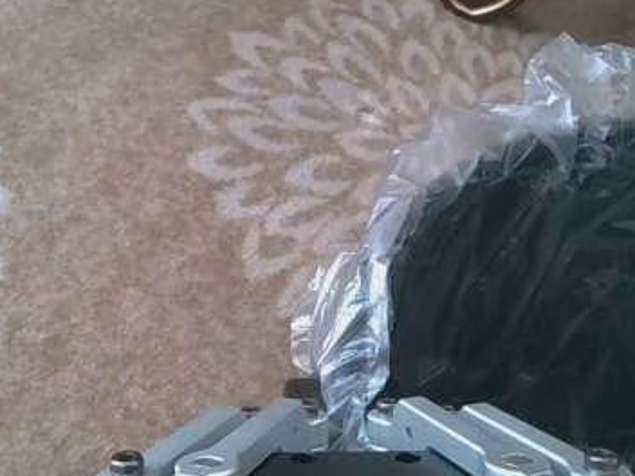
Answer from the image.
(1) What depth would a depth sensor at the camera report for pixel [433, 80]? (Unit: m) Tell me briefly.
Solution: Pixel [433, 80] sits about 0.649 metres away.
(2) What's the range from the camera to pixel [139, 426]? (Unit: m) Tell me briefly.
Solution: The depth is 0.412 metres.
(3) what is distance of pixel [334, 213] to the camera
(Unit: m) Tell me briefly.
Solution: That's 0.535 metres.
